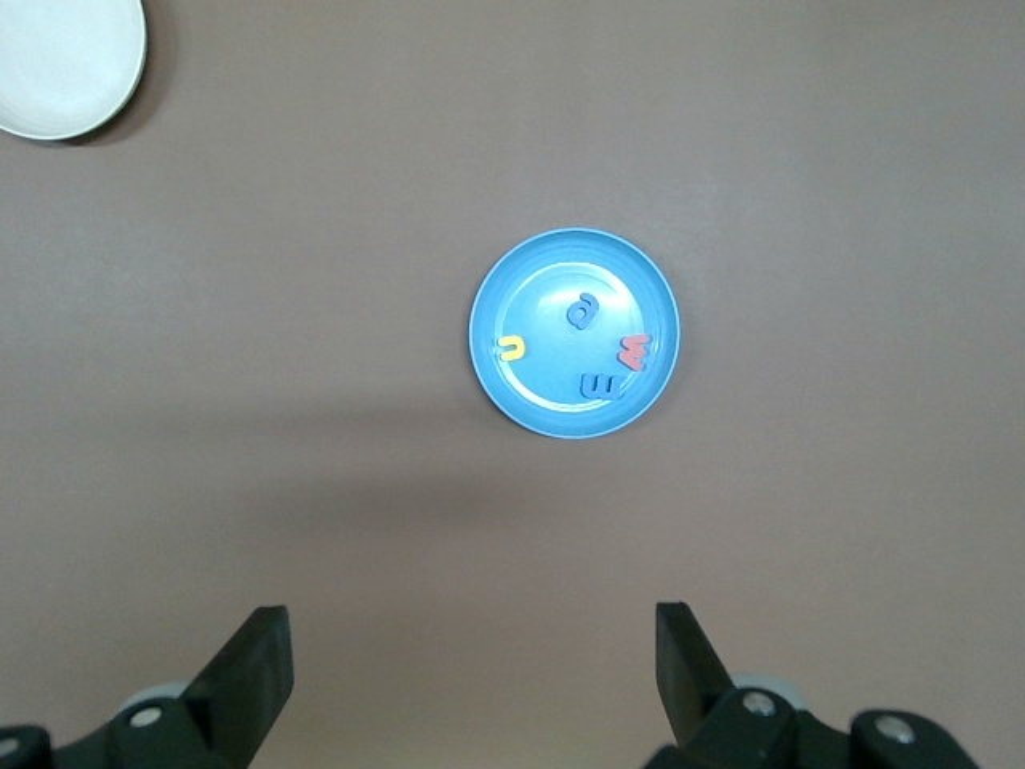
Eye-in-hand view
Query: How far is the cream plate at pixel <64, 64> located from the blue plate at pixel <545, 409>?
Result: Measured point to point, the cream plate at pixel <64, 64> and the blue plate at pixel <545, 409> are 22.1 inches apart.
Query: How wide should I open the fingers to get around the blue plate at pixel <545, 409>?
Result: The width across the blue plate at pixel <545, 409> works out to 7.9 inches.
Query: What's the distance from my viewpoint to the cream plate at pixel <64, 64>?
Result: The cream plate at pixel <64, 64> sits 22.9 inches from the camera.
